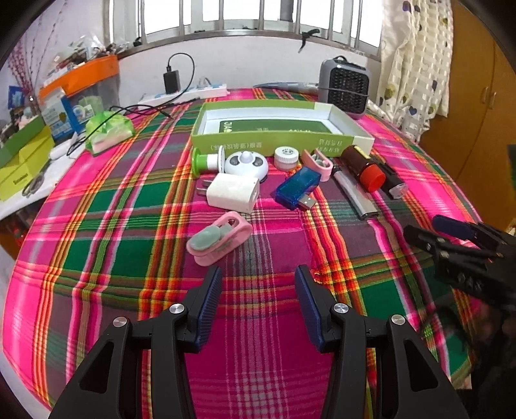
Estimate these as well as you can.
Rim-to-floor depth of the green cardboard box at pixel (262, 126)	33 mm
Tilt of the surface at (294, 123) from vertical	88 deg
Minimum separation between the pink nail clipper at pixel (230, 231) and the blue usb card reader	42 mm
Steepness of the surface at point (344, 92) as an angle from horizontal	84 deg
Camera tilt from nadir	44 deg
